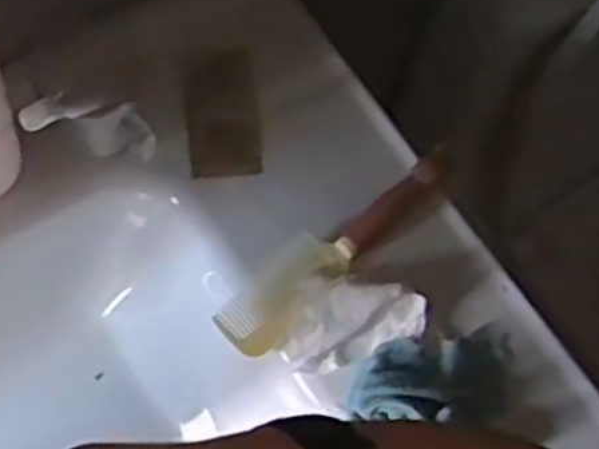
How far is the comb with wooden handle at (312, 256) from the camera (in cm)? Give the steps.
Opposite edges: (231, 344), (444, 149)
True span ≈ 21.5 cm
Span in the image = √((444 − 231)² + (344 − 149)²) = 289 px
Focal length ≈ 910 px
Distance = focal length × true span ÷ span in the image = 910 × 21.5 ÷ 289 = 67.7 cm
